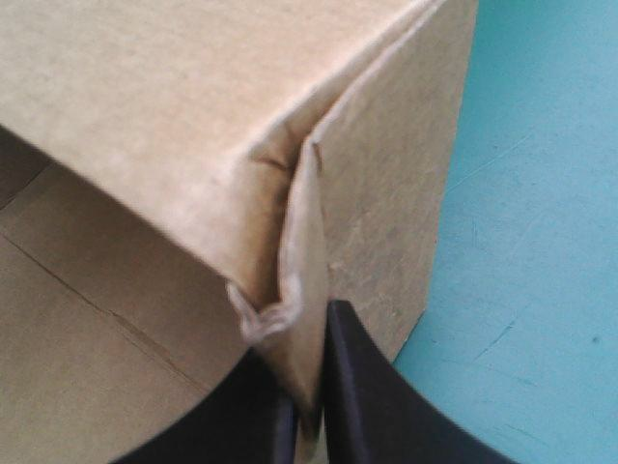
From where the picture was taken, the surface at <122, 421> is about 22.3 cm away.
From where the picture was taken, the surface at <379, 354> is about 9.2 cm away.
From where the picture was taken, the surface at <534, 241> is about 24.8 cm away.
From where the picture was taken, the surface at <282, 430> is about 6.7 cm away.
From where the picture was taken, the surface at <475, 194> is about 26.7 cm away.
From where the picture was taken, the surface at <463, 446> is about 6.3 cm away.
